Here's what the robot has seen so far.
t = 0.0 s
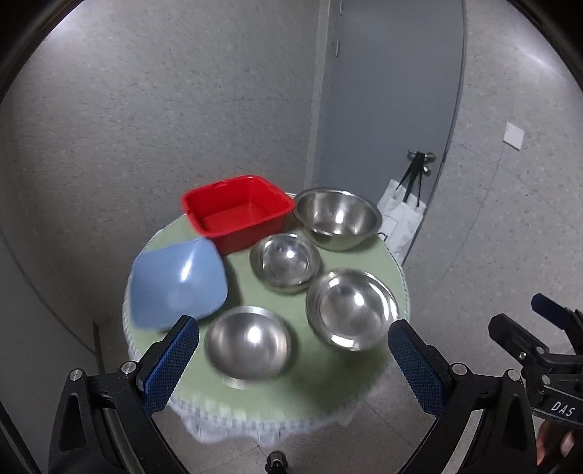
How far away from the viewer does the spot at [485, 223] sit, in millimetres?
646 mm
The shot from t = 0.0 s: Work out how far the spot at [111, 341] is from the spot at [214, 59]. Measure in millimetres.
1812 mm
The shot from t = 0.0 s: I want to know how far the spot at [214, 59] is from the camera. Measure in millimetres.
730 mm
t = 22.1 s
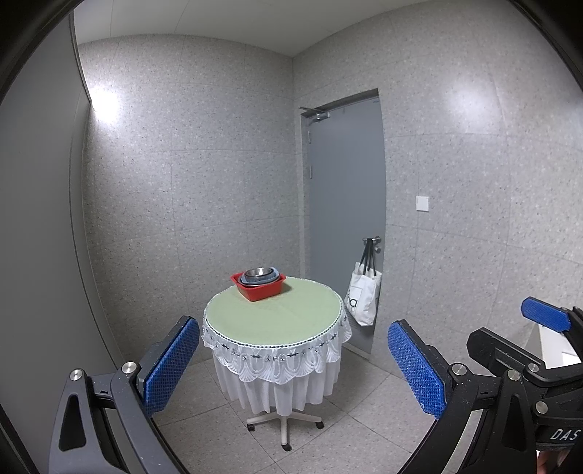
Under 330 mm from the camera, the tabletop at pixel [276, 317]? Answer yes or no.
no
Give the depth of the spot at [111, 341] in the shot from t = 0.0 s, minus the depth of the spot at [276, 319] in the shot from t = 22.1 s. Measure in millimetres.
338 mm
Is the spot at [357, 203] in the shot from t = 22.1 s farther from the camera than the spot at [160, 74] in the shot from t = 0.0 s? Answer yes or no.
yes
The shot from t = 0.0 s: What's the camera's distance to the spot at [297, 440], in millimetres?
853 mm
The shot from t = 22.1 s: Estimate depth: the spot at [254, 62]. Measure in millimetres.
1424 mm
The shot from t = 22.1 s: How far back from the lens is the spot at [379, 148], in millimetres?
1306 mm
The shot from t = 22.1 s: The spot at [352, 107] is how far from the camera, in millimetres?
1377 mm
